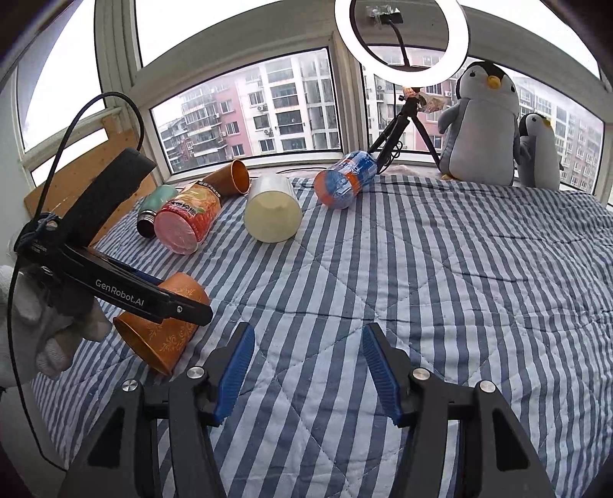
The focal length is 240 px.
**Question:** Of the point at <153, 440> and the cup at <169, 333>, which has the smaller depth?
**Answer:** The point at <153, 440>.

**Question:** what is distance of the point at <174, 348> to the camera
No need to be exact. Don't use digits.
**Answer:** Seventeen centimetres.

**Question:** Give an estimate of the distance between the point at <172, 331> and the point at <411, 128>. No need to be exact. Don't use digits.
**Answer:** Fifty-five centimetres.

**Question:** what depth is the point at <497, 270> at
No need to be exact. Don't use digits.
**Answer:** Twenty-one centimetres.

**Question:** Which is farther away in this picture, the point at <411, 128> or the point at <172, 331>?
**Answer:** The point at <411, 128>.

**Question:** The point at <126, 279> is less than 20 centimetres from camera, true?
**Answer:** Yes.

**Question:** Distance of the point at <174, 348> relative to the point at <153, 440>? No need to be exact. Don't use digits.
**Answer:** Fourteen centimetres.

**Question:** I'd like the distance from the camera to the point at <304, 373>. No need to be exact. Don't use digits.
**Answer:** Seventeen centimetres.

